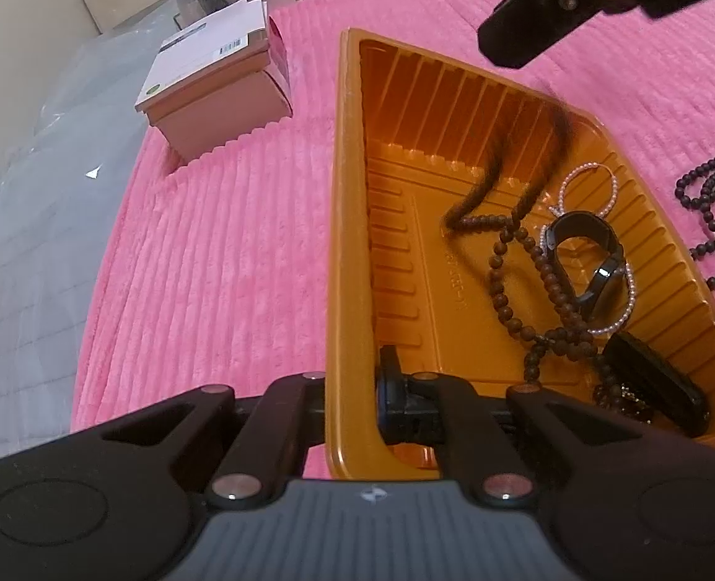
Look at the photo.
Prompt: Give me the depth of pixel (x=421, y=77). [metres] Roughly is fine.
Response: 0.26 metres

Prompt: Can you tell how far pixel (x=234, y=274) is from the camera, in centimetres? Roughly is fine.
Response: 38 centimetres

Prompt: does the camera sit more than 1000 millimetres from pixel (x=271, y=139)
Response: No

